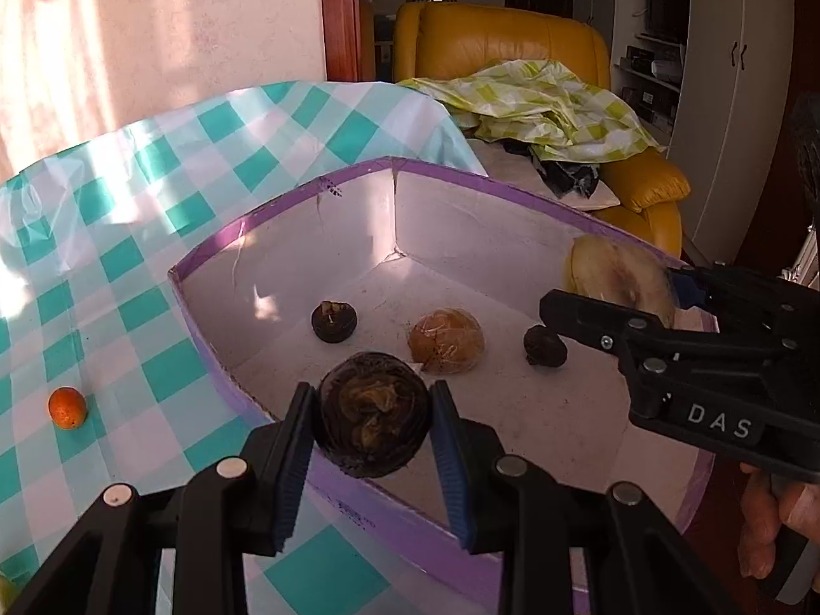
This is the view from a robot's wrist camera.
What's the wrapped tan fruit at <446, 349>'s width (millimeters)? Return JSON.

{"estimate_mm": 60}

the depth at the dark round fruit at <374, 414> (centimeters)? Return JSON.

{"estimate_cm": 10.3}

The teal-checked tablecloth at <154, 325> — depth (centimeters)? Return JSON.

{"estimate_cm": 35.9}

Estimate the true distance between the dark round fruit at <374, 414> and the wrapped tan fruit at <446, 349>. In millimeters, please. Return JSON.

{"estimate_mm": 199}

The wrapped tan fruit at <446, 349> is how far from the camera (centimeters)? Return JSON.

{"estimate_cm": 29.4}

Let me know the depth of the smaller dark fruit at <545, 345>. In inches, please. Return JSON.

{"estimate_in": 11.6}

